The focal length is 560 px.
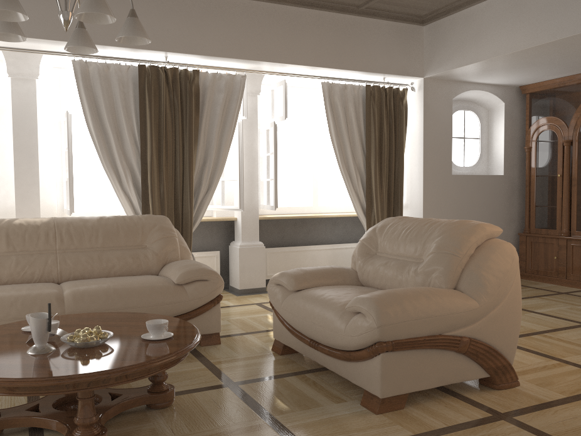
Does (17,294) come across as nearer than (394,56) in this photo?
Yes

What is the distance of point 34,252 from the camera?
3.89 m

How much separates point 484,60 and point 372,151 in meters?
1.40

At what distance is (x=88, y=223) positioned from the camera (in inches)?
164

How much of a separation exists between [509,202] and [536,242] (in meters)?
0.56

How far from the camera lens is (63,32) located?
4.49m

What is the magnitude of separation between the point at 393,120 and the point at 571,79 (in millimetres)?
1962

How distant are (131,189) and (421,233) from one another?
273 cm

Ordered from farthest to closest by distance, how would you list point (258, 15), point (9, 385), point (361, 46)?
point (361, 46) > point (258, 15) > point (9, 385)

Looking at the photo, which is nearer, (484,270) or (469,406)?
(469,406)

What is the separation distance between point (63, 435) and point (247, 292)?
3393 mm

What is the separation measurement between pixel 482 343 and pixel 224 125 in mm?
3311

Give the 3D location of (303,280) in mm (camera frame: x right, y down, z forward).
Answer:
(85, 399, 3534)

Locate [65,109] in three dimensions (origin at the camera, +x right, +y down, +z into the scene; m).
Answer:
(-2.19, -1.06, 5.41)

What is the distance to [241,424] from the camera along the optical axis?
101 inches

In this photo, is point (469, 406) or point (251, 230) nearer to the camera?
point (469, 406)

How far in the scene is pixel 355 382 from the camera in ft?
9.37

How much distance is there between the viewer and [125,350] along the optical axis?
7.87 ft

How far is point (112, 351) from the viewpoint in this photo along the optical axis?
2390mm

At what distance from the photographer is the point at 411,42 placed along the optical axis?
6012 millimetres

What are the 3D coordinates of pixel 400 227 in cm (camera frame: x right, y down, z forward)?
(70, 6, 357)

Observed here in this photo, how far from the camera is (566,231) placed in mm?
6173

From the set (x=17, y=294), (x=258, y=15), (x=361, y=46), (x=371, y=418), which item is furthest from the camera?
(x=361, y=46)
